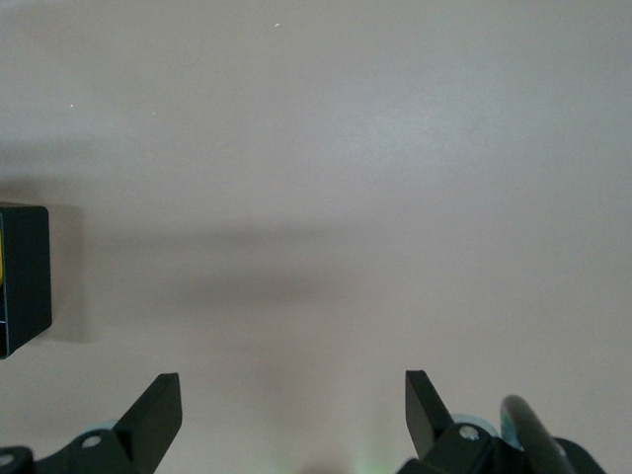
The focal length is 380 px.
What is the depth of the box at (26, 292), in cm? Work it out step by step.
Real size ≈ 22.1 cm
Endpoints: (26, 205), (26, 343)
Apparent size = 343 − 205 = 138 px
Distance = focal length × real size / apparent size = 380 × 22.1 / 138 = 60.9 cm
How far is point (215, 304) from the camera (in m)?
0.659
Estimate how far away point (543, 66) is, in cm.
55.8
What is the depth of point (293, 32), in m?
0.577
